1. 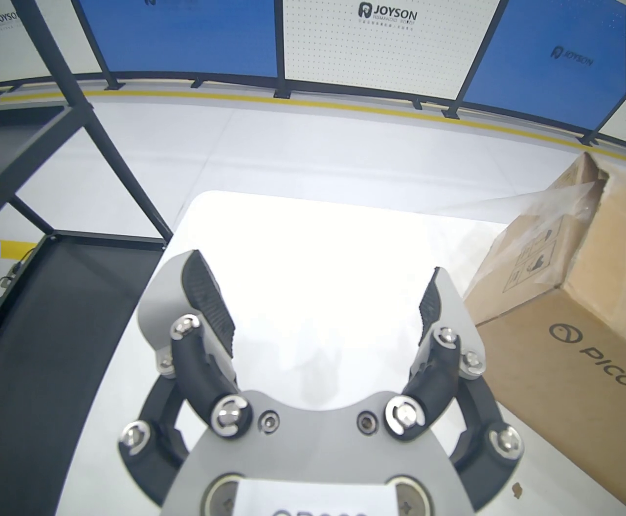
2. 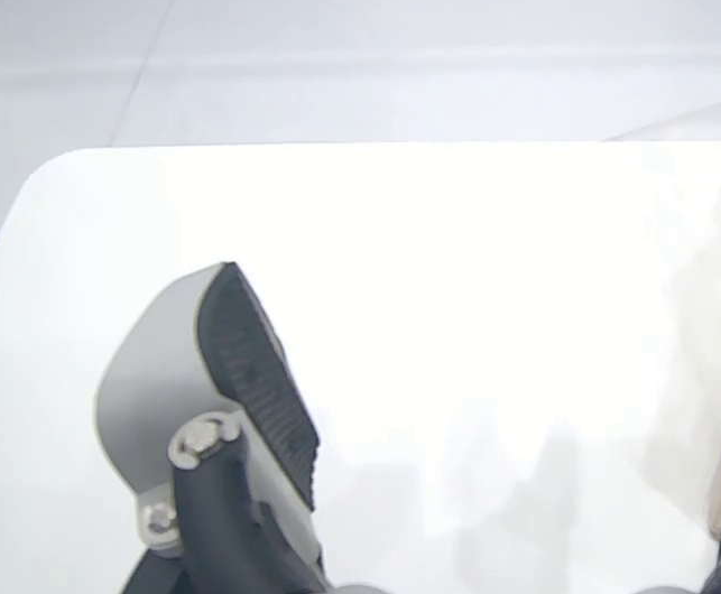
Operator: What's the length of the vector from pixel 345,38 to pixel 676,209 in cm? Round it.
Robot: 133
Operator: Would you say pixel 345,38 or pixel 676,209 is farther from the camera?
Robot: pixel 345,38
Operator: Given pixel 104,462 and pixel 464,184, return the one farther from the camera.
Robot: pixel 464,184
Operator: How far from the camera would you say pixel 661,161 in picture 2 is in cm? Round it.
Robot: 31
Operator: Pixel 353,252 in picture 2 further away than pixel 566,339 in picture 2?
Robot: Yep.
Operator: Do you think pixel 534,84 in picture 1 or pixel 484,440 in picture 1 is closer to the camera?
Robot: pixel 484,440 in picture 1
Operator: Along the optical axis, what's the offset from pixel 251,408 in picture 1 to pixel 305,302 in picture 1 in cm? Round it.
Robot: 23
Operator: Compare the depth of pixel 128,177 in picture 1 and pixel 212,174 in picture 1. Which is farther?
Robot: pixel 212,174 in picture 1
